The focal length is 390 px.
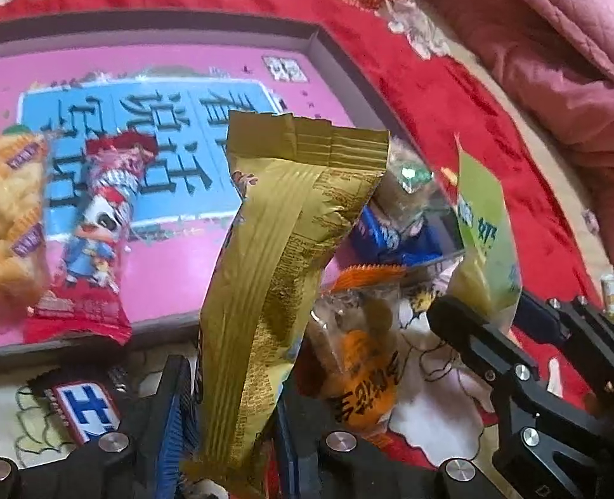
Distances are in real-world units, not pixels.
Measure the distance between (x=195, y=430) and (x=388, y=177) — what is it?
0.153m

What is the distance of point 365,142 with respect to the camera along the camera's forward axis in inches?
3.35

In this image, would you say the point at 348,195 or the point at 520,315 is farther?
the point at 520,315

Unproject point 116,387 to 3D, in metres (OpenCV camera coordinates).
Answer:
(-0.067, 0.050, 0.123)

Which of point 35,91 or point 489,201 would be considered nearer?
point 489,201

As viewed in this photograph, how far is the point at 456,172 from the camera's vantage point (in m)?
0.309

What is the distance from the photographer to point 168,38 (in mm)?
248

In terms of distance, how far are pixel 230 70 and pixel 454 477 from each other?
0.905 feet

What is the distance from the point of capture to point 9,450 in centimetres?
10.1

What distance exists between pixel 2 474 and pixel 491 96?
559 mm

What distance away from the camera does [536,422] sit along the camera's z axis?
0.114 meters

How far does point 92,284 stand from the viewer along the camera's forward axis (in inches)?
4.49

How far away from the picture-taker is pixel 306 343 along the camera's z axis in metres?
0.146

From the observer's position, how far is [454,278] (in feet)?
0.513

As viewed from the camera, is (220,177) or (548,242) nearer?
(220,177)

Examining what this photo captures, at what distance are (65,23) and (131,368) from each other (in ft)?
0.766

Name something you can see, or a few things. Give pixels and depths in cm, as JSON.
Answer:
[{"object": "gold pack", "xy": [278, 263], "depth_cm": 7.8}, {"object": "red pack", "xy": [93, 244], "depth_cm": 12.1}, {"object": "dark bar", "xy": [87, 402], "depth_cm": 11.4}, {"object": "orange pack", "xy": [361, 378], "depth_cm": 14.4}]

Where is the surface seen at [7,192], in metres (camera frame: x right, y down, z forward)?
(-0.117, -0.025, 0.121)
